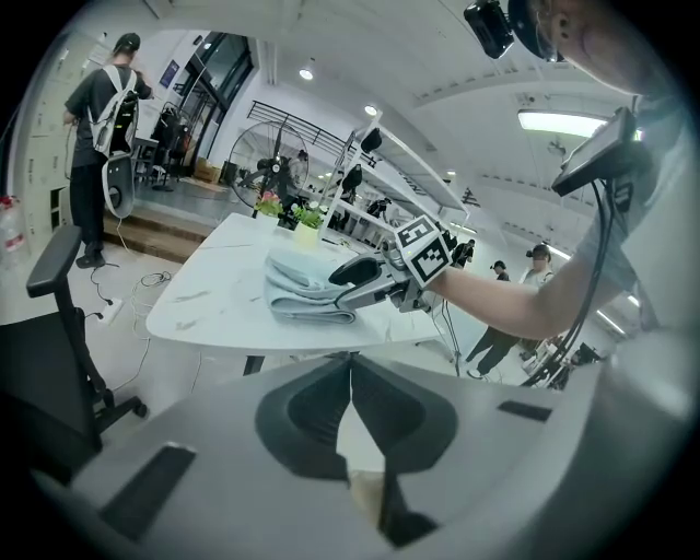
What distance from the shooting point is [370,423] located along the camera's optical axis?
0.076 metres

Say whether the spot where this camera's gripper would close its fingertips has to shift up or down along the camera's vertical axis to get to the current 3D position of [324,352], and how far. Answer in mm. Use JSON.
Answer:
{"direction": "down", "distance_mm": 63}

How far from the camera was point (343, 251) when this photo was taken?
0.798 m

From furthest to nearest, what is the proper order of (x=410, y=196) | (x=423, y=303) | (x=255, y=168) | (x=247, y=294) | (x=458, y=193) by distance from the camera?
(x=458, y=193) > (x=410, y=196) > (x=255, y=168) > (x=423, y=303) > (x=247, y=294)

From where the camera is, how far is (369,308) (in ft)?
1.354

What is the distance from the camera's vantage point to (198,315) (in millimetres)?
168

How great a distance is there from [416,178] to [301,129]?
594.1cm

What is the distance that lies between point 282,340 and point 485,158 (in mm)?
3559

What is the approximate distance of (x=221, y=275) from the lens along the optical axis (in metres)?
0.260

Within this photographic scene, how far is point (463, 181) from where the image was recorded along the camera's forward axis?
2.474 m

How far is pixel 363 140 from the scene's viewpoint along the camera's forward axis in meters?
1.255

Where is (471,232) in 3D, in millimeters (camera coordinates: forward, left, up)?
(5080, -4405, 1592)

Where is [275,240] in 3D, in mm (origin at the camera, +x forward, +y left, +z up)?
(557, 268, 131)

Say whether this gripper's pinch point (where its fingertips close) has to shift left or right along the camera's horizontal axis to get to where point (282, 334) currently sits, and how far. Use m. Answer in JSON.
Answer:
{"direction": "left", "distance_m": 0.104}

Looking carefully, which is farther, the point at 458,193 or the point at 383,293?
the point at 458,193

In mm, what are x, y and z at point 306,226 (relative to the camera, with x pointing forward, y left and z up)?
(639, 174, 200)

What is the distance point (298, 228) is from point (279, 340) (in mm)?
536

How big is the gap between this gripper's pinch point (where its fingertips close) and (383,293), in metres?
0.149

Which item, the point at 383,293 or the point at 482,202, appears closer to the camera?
the point at 383,293

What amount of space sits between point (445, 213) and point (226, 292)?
320.1 cm

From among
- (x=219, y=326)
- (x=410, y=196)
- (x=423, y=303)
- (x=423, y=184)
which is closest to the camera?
(x=219, y=326)

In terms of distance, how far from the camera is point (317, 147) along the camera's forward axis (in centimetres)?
559.3

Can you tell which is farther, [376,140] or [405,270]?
[376,140]

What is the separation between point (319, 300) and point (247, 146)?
1.461 metres

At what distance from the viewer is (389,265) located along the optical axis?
262mm

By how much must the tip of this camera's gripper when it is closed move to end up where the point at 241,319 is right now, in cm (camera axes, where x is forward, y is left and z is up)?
(9.4, 16.0, -0.8)

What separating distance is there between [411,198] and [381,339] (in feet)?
6.177
